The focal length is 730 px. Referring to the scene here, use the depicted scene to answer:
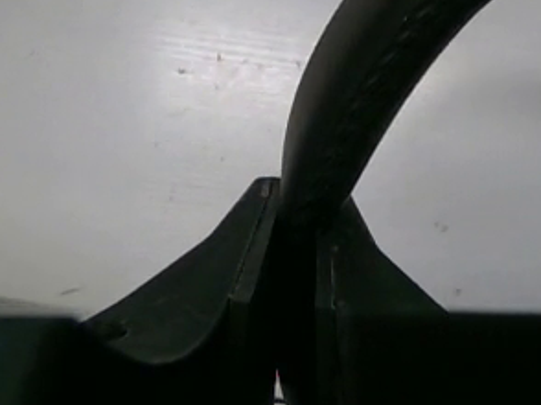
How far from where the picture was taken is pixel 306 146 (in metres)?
0.115

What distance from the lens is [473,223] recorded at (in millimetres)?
434

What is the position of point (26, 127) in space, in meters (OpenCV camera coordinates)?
(-0.159, -0.050, 0.486)

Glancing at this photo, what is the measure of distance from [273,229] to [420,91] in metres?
0.339

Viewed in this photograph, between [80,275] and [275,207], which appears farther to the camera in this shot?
[80,275]

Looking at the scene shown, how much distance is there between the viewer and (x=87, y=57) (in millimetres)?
474

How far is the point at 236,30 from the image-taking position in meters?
0.453

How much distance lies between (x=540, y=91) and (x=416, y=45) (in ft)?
1.142

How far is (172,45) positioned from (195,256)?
1.240 ft

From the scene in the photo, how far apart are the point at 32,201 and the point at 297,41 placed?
20.3 cm

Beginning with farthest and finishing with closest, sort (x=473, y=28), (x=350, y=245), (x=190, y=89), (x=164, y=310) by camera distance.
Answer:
1. (x=190, y=89)
2. (x=473, y=28)
3. (x=350, y=245)
4. (x=164, y=310)

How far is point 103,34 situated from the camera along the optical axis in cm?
47.0

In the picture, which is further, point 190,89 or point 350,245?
point 190,89

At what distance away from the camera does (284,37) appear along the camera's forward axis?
1.467 ft

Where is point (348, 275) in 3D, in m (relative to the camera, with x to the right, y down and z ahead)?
(0.010, 0.009, 0.094)

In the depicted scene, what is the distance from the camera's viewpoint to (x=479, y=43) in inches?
16.67

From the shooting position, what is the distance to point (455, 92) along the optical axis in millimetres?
429

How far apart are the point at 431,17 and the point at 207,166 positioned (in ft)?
1.210

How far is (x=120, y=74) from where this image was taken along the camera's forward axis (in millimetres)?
471

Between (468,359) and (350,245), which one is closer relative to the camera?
(468,359)

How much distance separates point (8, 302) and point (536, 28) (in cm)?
38.2

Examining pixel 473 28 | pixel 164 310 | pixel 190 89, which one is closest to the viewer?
pixel 164 310

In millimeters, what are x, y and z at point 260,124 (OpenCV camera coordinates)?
(-6, -50, 455)
